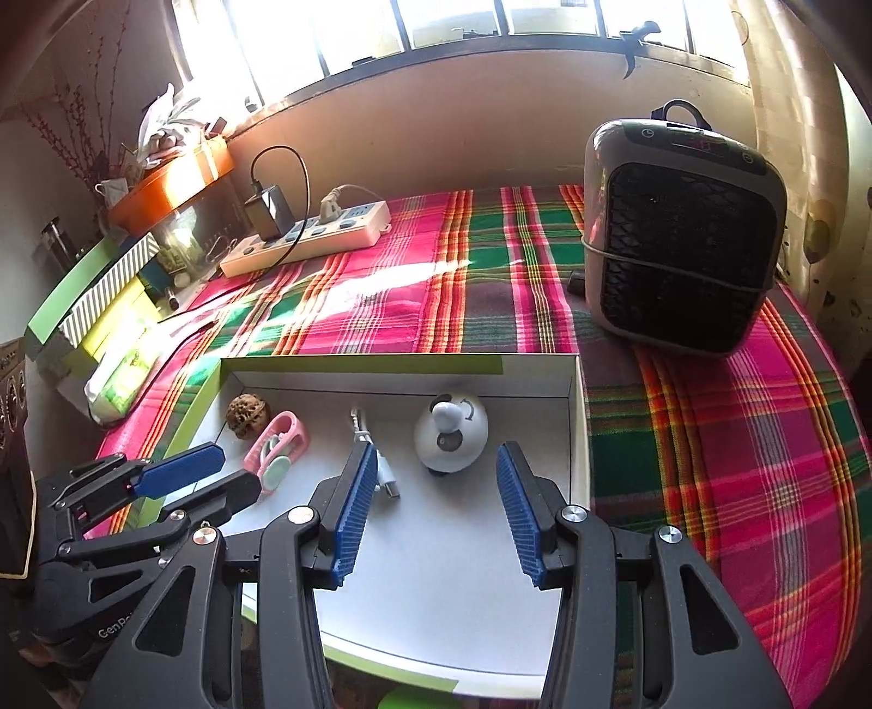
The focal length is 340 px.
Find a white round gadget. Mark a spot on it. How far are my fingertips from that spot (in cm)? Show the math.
Where the fingertips would meet: at (436, 458), depth ≈ 12.9 cm
White round gadget: at (452, 427), depth ≈ 15.4 cm
Forward = object depth − fingertip depth = 15.4 − 12.9 = 2.5 cm
Right of the fingertips ≈ 0.8 cm
Down from the fingertips ≈ -0.8 cm
Straight-line distance = √(forward² + right² + down²) = √(2.5² + 0.8² + (-0.8)²) = 2.7 cm
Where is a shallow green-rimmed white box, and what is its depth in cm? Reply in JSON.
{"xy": [437, 606], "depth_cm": 11.9}
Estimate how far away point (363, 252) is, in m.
0.338
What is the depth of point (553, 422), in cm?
16.5
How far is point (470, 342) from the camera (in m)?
0.219
